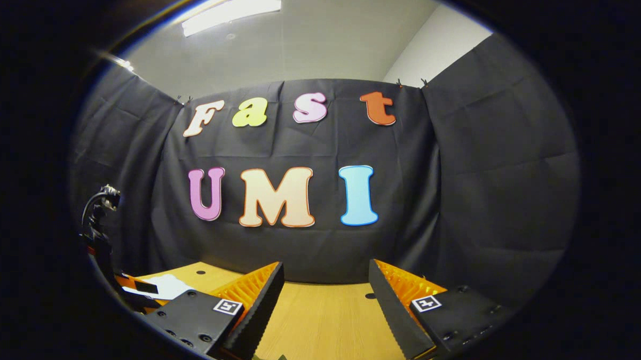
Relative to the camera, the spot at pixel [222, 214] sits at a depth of 762 millimetres.
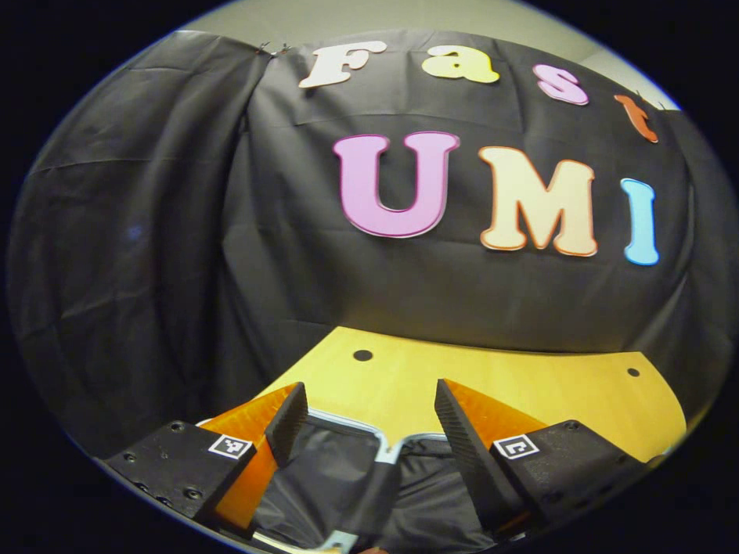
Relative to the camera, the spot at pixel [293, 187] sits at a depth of 659 millimetres.
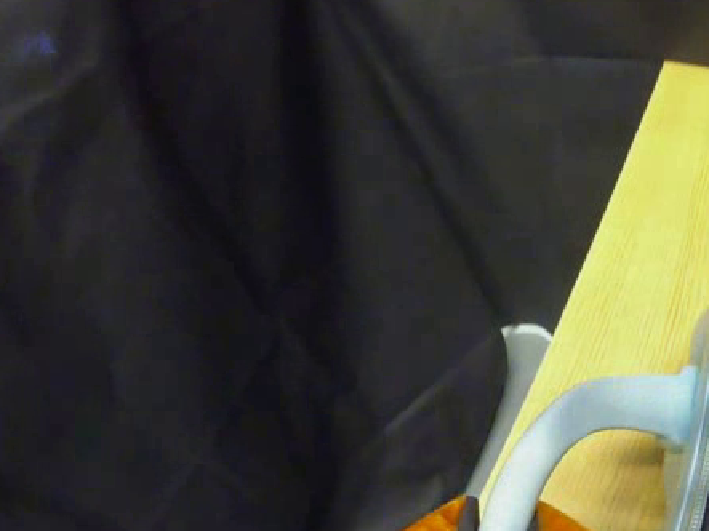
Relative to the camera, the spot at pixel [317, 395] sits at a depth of 634 millimetres.
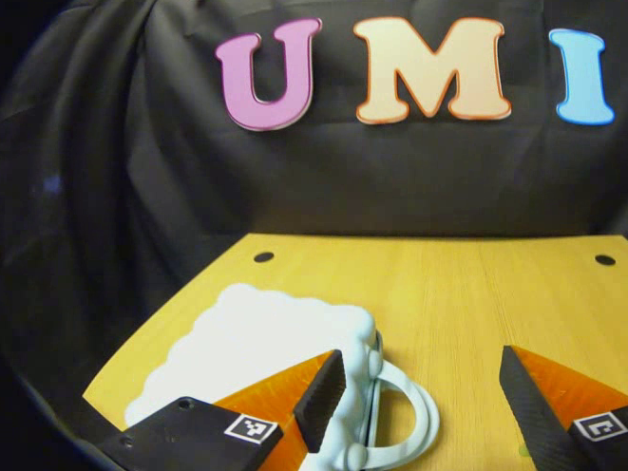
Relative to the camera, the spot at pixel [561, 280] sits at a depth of 428 millimetres.
